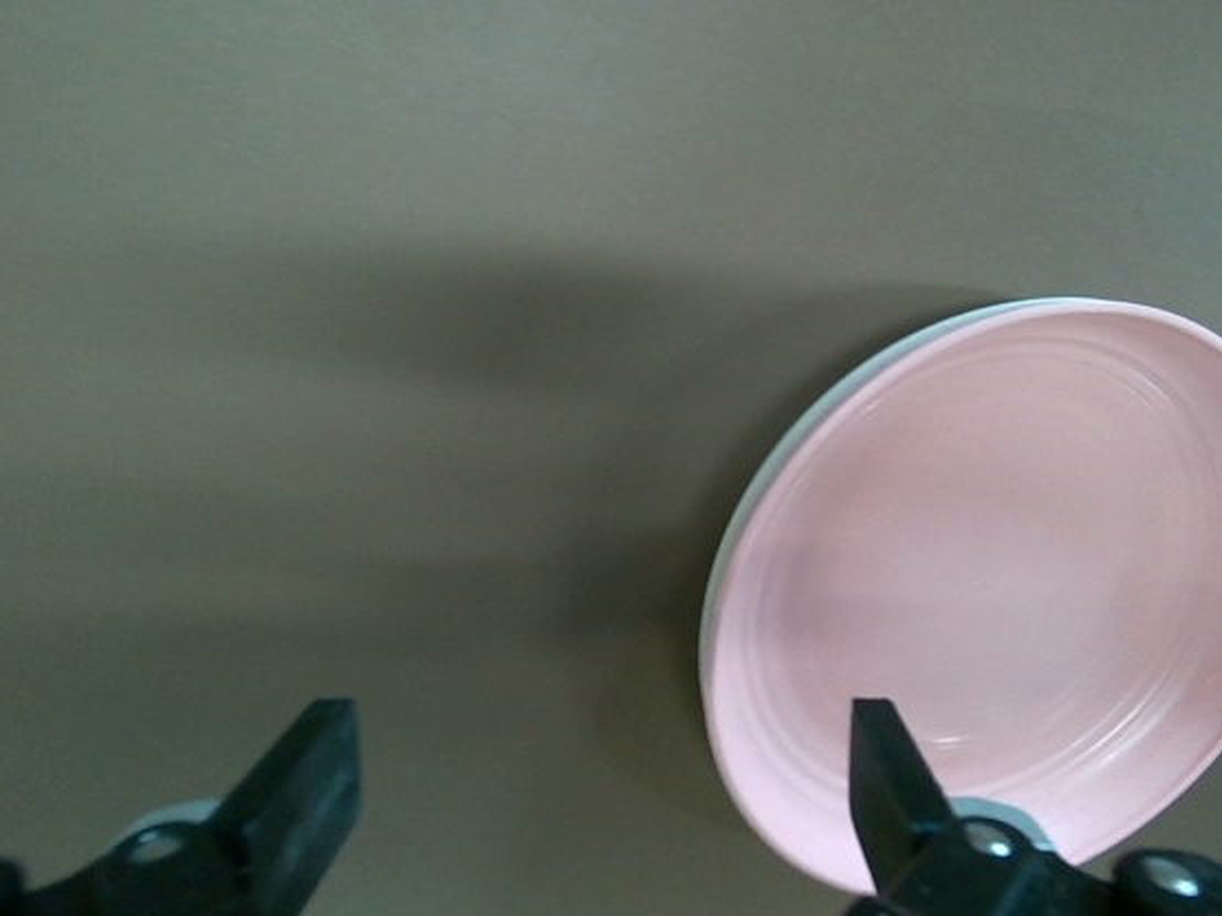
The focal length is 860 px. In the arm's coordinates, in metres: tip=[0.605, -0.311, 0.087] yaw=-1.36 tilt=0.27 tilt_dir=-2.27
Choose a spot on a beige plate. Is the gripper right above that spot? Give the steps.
Beige plate: at (767, 487)
Spot straight below the gripper: (570, 517)
Error right in the image ≈ 0.055 m
Error up in the image ≈ 0.012 m
Image right, in the arm's axes = (cos(yaw), sin(yaw)) = (cos(-1.36), sin(-1.36)) = (0.209, -0.978)
Image up, in the arm's axes = (-sin(yaw), cos(yaw)) = (0.978, 0.209)
Move = error right × image right + error up × image up = 0.055 × (0.209, -0.978) + 0.012 × (0.978, 0.209) = (0.023, -0.051) m
Goal = tip + move = (0.605, -0.311) + (0.023, -0.051) = (0.628, -0.362) m
Length of the move = √(0.023² + (-0.051)²) = 0.056 m
Lined up (within 0.02 m)? 0.056 ≥ 0.02, so no
